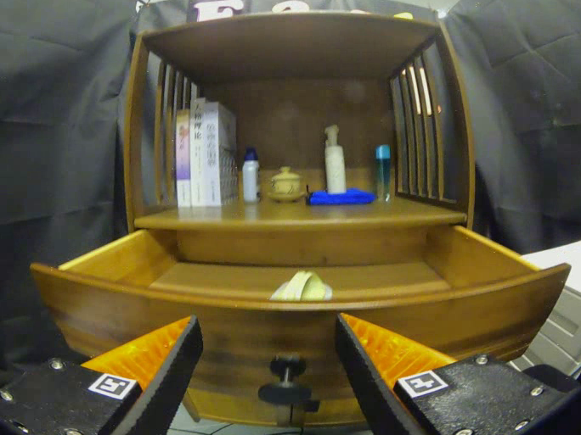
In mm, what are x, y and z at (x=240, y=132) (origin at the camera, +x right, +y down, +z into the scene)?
(-132, -264, 713)

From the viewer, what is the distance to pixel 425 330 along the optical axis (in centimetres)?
18.3

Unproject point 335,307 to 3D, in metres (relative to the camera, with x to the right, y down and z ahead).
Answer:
(0.031, 0.069, 0.177)

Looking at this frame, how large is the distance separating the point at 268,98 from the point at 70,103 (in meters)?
0.763

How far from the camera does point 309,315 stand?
178mm

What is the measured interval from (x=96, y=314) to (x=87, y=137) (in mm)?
957

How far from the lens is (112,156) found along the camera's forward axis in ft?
2.902

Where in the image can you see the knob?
(287, 382)

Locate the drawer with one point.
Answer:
[301,303]

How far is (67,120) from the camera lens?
70.8 centimetres

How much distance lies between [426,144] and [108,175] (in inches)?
41.08

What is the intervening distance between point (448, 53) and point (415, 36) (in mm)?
87

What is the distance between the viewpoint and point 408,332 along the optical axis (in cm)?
18.3

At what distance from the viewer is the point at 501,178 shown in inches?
38.04

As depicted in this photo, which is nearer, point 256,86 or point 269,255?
point 269,255

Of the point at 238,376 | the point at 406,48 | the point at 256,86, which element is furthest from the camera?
the point at 256,86

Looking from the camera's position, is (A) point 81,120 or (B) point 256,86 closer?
(B) point 256,86

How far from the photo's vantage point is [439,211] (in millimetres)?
434

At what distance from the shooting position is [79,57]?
2.205 feet
